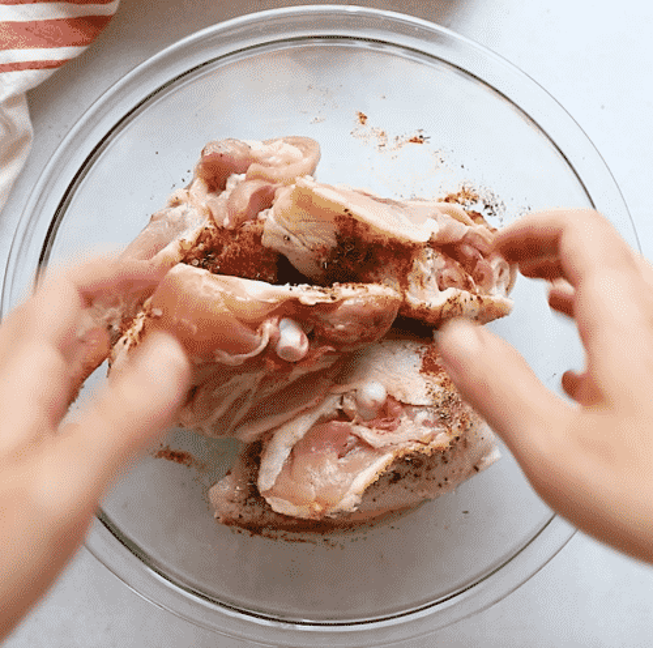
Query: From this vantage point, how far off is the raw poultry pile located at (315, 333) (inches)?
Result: about 18 in
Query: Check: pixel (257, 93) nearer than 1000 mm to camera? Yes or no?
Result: yes
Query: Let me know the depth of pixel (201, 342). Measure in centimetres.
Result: about 43 cm
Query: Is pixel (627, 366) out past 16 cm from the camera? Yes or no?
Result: yes
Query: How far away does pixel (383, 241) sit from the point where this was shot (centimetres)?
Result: about 46 cm
